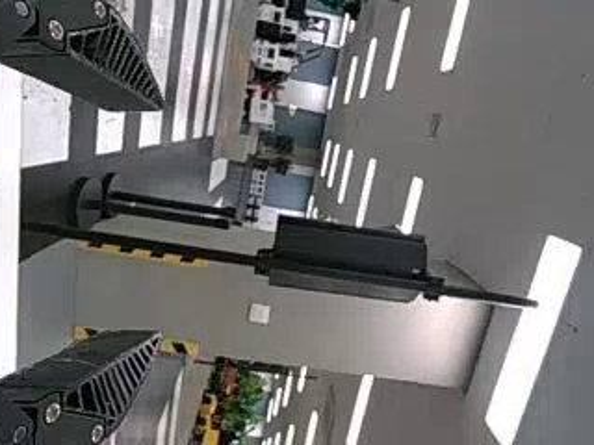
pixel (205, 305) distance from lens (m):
2.58
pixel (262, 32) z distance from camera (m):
8.82
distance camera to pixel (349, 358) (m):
2.70
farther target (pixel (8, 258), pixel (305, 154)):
pixel (305, 154)
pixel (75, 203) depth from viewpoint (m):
2.34
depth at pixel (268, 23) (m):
8.72
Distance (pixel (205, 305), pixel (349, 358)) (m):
1.03
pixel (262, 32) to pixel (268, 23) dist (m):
0.23
